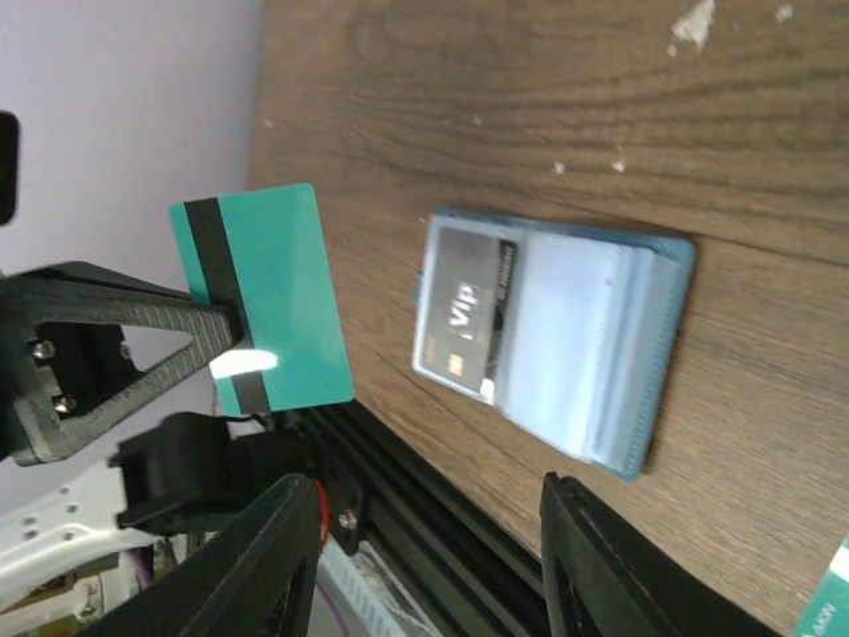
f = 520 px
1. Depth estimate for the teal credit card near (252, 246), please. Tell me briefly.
Close to 7.5 inches.
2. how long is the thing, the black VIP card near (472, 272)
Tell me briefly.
Somewhere around 3.3 inches.
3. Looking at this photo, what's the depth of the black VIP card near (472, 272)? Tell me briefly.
Roughly 11.1 inches from the viewpoint.
